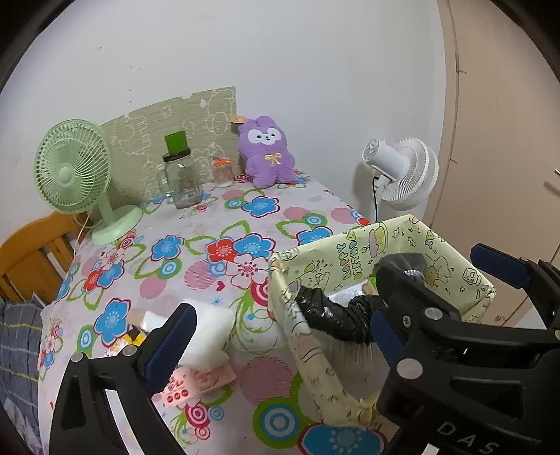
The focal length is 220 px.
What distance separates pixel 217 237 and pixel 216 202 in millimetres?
152

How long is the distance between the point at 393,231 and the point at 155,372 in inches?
10.31

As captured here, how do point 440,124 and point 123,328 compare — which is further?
point 440,124

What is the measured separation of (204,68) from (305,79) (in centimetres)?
31.3

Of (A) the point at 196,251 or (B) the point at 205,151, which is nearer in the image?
(A) the point at 196,251

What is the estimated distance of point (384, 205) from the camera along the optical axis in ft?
3.35

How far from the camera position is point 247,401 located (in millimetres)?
174

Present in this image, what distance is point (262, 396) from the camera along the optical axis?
0.18m

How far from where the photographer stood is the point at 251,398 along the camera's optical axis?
6.98 inches

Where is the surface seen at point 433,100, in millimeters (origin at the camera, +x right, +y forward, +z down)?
(770, 706, -738)

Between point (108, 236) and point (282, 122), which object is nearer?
point (108, 236)

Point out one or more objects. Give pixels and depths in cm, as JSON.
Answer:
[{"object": "black bag", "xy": [333, 315], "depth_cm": 16.6}]

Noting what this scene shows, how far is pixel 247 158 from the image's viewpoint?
1.759 ft

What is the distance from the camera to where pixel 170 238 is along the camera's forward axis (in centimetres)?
39.9

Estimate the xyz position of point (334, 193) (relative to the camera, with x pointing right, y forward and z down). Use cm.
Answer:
(21.2, 83.9, -20.7)

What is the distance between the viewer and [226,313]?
0.24 meters

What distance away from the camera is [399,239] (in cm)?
25.0

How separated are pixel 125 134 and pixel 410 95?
1.10 metres
